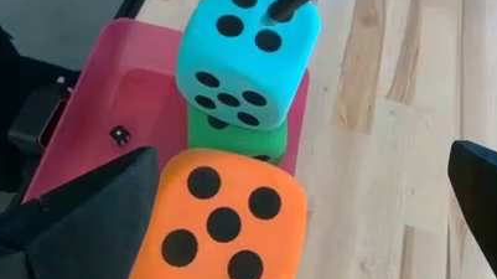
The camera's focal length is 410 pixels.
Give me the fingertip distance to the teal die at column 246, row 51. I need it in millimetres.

Around 147 mm to the teal die at column 246, row 51.

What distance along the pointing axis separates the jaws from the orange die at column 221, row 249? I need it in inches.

2 in.

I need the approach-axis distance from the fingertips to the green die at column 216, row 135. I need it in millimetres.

About 180 mm.

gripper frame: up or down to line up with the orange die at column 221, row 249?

It's down in the gripper's frame.

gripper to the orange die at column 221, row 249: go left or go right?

I'm going with left.

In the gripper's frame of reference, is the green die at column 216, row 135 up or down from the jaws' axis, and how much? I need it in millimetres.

Move 77 mm down.

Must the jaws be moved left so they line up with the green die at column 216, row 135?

yes

